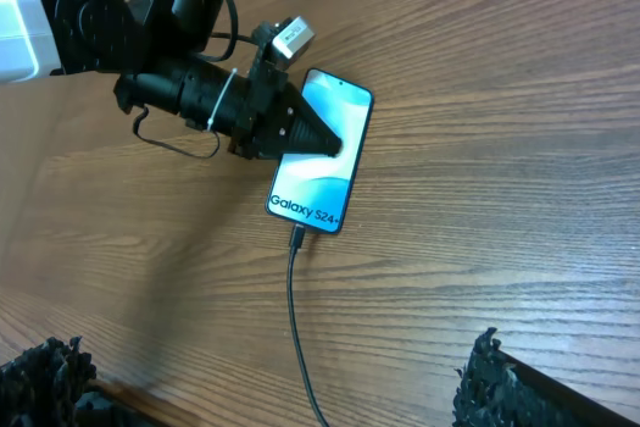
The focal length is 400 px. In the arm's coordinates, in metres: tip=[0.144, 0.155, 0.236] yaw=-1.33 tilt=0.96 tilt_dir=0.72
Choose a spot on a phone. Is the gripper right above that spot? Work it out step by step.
Phone: pixel (310, 190)
Spot straight below the gripper: (462, 374)
Offset right in the picture ≈ -0.109 m
Offset up in the picture ≈ 0.166 m
Picture right, in the arm's axes = (cos(yaw), sin(yaw)) = (cos(-1.33), sin(-1.33)) = (0.238, -0.971)
Picture up, in the arm's axes = (-sin(yaw), cos(yaw)) = (0.971, 0.238)
Move = offset right · picture right + offset up · picture up = -0.109 · (0.238, -0.971) + 0.166 · (0.971, 0.238) = (0.135, 0.145) m
New position = tip + move = (0.144, 0.155) + (0.135, 0.145) = (0.279, 0.300) m
Length of the move = √(0.135² + 0.145²) = 0.198 m
Lined up (within 0.02 m)? 0.198 ≥ 0.02, so no
